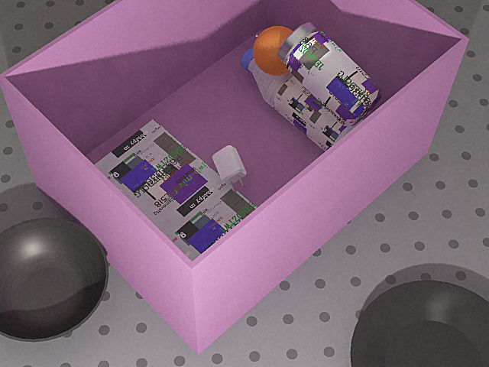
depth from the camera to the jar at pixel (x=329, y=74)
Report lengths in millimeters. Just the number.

972

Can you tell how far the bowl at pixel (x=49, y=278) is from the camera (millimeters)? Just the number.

994

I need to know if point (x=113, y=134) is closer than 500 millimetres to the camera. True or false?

False.

